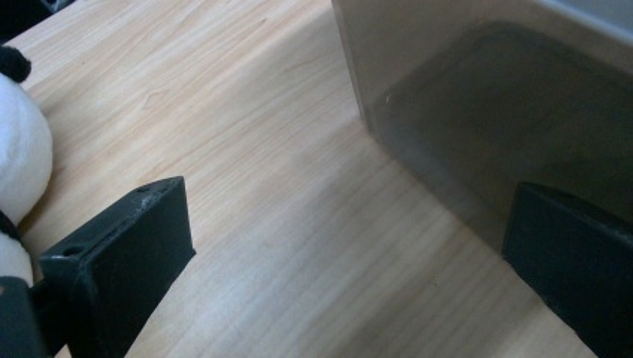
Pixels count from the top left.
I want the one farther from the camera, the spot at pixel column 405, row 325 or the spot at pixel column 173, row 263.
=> The spot at pixel column 405, row 325
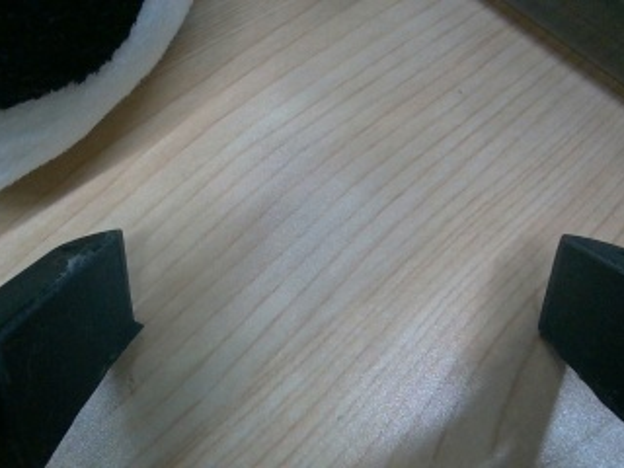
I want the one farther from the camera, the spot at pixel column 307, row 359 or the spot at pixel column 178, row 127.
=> The spot at pixel column 178, row 127
